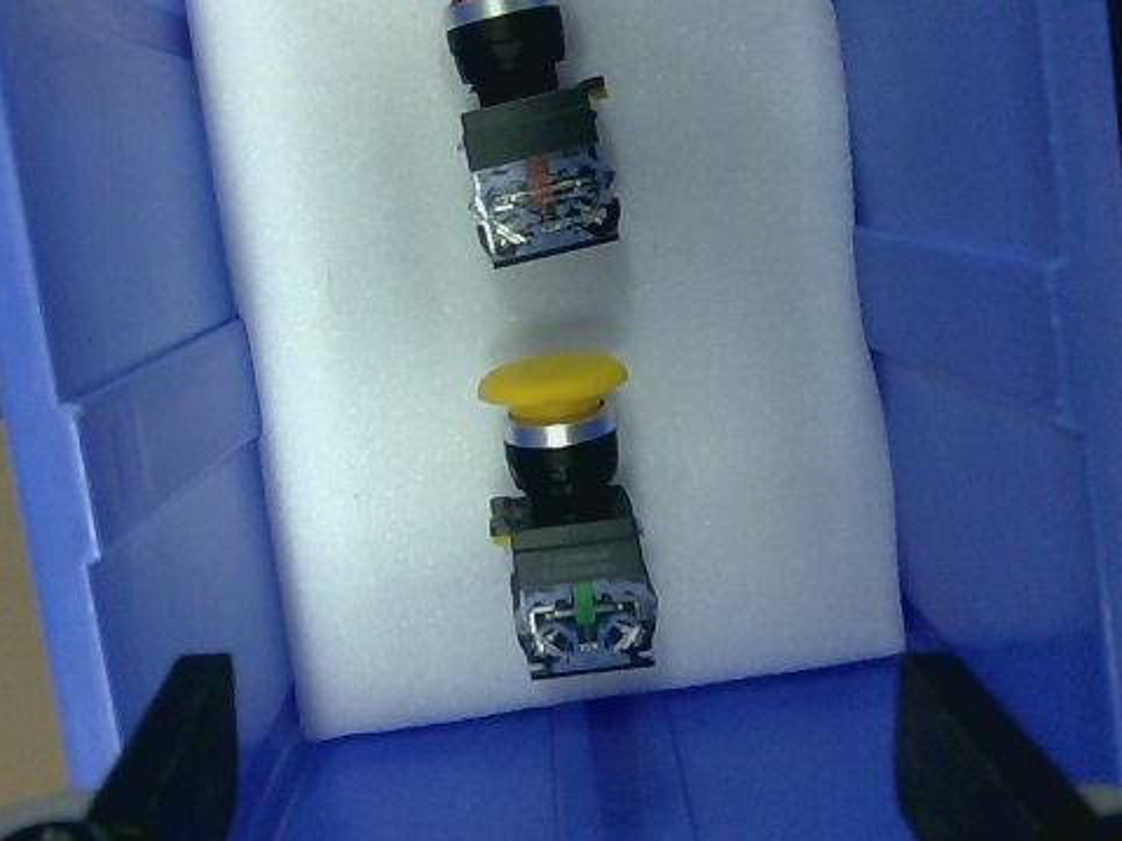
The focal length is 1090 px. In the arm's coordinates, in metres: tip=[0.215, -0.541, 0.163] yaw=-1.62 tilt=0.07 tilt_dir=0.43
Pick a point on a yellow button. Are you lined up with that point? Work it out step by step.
Yellow button: at (561, 387)
Going straight down, the gripper lands at: (559, 490)
Error right in the picture ≈ 0.001 m
Error up in the picture ≈ 0.026 m
Picture right, in the arm's axes = (cos(yaw), sin(yaw)) = (cos(-1.62), sin(-1.62)) = (-0.049, -0.999)
Picture up, in the arm's axes = (-sin(yaw), cos(yaw)) = (0.999, -0.049)
Move = error right · picture right + error up · picture up = 0.001 · (-0.049, -0.999) + 0.026 · (0.999, -0.049) = (0.026, -0.002) m
Target = tip + move = (0.215, -0.541) + (0.026, -0.002) = (0.241, -0.543) m
Distance to move = √(0.026² + (-0.002)²) = 0.026 m
Lined up (within 0.02 m)? 0.026 ≥ 0.02, so no
